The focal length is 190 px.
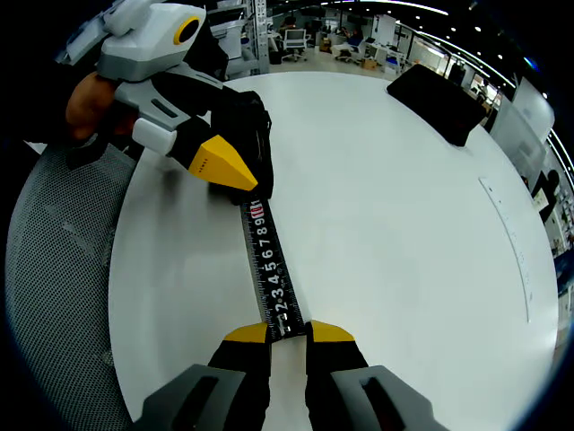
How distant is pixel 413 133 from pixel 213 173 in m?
0.309

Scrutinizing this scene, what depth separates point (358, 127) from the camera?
0.750 feet

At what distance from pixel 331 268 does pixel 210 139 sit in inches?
5.23

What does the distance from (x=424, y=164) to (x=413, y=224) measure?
111mm

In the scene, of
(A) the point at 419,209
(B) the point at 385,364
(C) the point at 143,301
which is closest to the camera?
(B) the point at 385,364

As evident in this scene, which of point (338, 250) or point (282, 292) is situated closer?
point (282, 292)

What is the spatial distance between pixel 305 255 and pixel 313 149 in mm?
124

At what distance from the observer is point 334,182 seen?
0.180 meters

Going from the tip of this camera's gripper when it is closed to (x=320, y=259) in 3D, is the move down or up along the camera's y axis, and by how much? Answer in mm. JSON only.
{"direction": "up", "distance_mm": 37}

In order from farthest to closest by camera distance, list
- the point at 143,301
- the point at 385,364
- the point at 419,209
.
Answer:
1. the point at 419,209
2. the point at 143,301
3. the point at 385,364

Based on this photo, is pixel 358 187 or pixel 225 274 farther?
pixel 358 187

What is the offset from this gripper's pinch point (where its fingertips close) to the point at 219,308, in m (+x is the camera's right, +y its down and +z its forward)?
(-0.058, 0.000, 0.005)

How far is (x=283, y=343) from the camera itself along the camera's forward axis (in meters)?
0.118

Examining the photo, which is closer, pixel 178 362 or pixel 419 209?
pixel 178 362

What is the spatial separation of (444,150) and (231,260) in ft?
1.191

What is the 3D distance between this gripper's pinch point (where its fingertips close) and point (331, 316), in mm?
27

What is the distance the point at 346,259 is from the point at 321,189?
2.75 inches

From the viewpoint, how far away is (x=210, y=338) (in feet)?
0.393

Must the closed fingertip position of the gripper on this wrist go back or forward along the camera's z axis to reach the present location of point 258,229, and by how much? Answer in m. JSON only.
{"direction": "forward", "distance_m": 0.027}

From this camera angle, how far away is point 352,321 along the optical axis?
12.4 cm

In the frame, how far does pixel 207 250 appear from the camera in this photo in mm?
154

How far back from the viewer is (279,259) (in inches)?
5.38

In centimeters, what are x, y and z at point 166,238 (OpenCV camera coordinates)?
(-12.3, 1.0, 16.1)

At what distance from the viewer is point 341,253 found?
0.148 metres

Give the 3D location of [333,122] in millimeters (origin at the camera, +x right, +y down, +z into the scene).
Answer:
(61, -147, 231)

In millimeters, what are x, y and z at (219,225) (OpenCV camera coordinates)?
(-64, -2, 166)

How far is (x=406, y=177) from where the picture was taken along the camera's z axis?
18.8 centimetres
